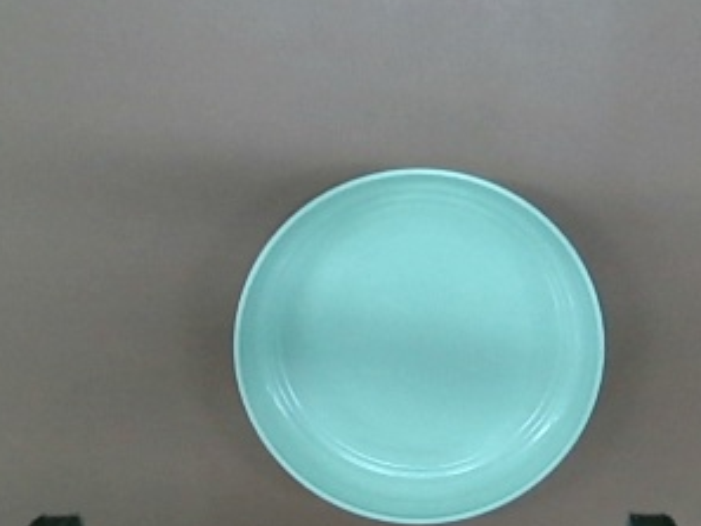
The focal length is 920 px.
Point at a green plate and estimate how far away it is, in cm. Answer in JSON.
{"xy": [421, 314], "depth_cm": 51.0}
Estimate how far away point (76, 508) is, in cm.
53.4
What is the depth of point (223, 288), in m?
0.513
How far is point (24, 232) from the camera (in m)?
0.509
